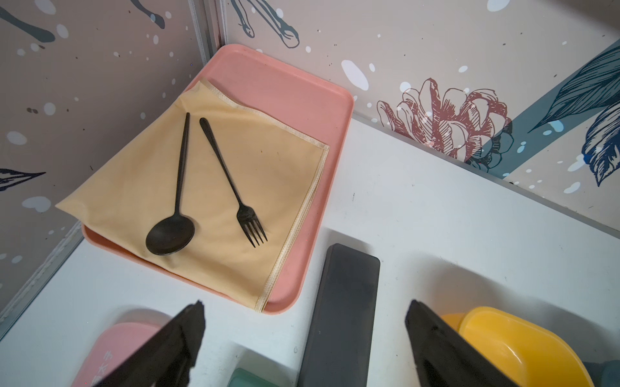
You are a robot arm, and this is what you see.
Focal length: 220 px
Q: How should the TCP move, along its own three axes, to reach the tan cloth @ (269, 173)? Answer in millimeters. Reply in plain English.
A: The fingertips will meet the tan cloth @ (269, 173) after a gripper-frame move of 55 millimetres to the left, 40 millimetres down and 238 millimetres forward.
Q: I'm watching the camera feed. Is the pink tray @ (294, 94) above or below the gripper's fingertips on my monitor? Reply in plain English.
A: In the photo, the pink tray @ (294, 94) is above the gripper's fingertips.
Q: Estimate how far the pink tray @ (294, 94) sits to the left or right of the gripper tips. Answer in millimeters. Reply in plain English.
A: I'd say 21 millimetres to the left.
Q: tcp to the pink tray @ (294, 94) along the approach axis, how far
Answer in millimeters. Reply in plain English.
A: 375 millimetres or so.
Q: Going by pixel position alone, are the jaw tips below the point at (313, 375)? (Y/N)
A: N.
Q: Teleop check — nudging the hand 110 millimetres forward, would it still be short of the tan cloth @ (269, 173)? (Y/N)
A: Y
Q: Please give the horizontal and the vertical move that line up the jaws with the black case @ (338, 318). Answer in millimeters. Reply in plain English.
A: Shift 38 millimetres to the right and 151 millimetres down.
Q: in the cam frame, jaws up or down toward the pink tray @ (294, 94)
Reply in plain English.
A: Up, in the image.
